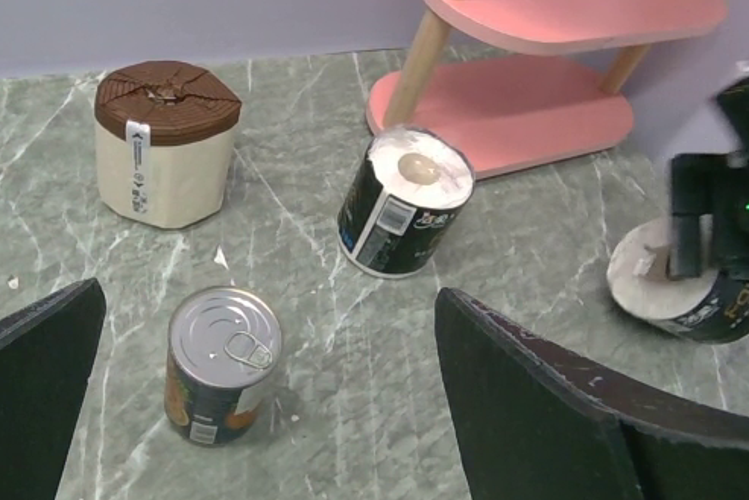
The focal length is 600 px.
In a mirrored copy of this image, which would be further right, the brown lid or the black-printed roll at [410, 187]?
the brown lid
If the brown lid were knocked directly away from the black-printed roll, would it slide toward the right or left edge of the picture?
left
